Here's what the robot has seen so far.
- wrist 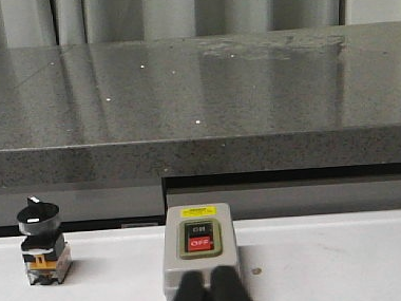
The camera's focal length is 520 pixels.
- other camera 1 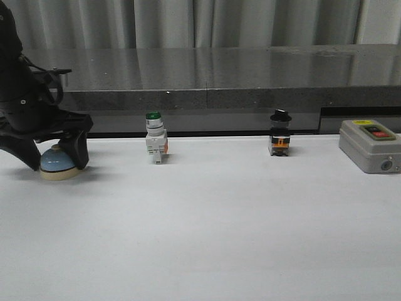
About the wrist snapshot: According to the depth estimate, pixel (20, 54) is 103 cm from the camera.
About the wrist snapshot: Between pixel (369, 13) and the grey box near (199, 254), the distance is 85 cm.
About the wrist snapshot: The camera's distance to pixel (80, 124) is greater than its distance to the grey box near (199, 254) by 18 cm.
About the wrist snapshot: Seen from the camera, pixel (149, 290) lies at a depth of 44 cm.
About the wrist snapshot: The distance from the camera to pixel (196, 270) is 38 cm.
